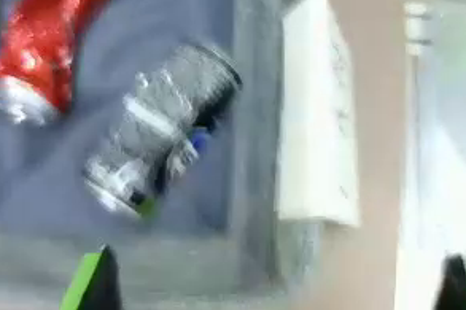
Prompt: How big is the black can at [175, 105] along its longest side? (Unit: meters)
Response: close to 0.111 meters

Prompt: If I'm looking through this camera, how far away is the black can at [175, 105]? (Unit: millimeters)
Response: 332 millimeters, roughly.

